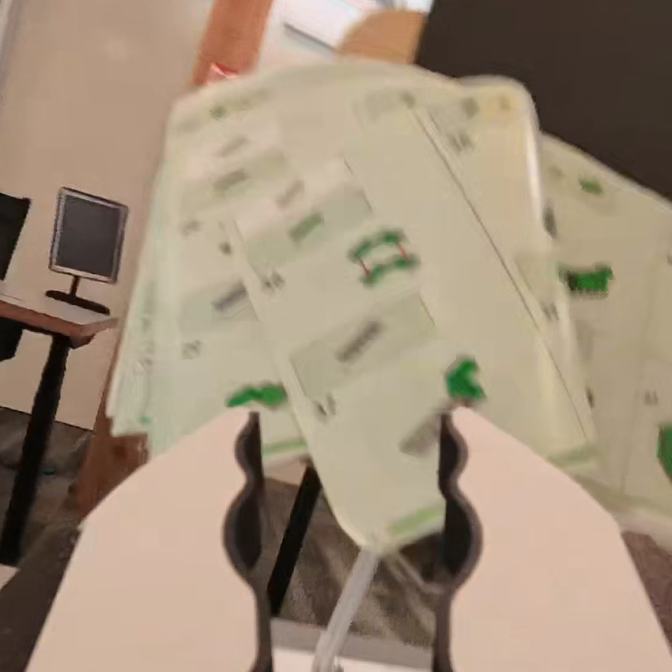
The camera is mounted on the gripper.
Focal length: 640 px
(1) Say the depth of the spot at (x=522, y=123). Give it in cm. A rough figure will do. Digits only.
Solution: 31
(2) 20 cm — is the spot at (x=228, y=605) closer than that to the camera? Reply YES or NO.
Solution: YES
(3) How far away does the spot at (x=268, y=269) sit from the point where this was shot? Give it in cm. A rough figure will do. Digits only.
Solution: 28
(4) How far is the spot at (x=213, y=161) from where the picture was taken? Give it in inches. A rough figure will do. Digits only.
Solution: 13
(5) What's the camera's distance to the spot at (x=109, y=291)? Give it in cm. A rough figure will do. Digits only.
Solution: 342
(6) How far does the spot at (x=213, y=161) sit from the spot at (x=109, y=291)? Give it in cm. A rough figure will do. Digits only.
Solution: 329
